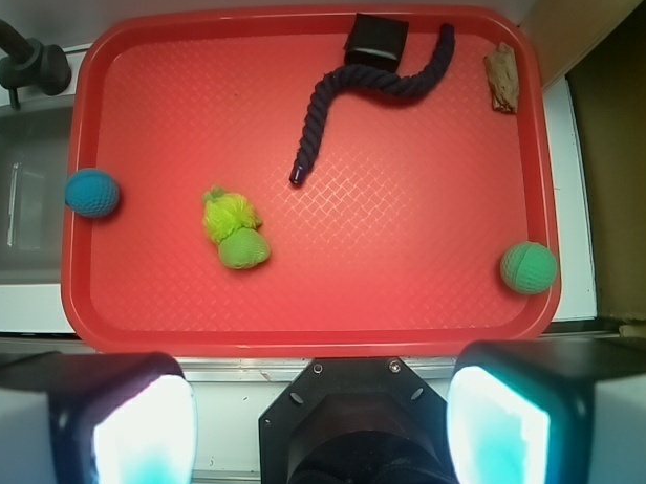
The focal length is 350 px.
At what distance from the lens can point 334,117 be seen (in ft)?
1.01

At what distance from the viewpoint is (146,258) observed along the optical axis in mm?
294

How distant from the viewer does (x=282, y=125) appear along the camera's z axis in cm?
30.9

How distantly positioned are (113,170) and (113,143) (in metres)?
0.03

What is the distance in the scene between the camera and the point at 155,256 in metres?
0.29

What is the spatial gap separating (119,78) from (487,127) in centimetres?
34.6

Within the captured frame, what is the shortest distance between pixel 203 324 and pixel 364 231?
6.23 inches

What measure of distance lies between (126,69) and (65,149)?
9.9 cm

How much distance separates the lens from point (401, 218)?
0.30 metres

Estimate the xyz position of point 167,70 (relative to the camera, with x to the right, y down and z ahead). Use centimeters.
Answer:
(-14.6, -16.2, 31.4)

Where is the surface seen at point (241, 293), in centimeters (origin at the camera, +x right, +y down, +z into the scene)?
(-6.9, 4.4, 29.1)

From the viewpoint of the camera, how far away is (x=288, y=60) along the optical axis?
31.6 centimetres

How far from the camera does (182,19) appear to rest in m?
0.30

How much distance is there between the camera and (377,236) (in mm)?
298

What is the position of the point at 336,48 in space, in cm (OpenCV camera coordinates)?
(1.2, -17.8, 31.7)

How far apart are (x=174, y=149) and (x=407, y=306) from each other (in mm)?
247

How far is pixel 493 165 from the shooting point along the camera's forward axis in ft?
1.01

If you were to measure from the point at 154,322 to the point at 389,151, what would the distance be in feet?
0.83
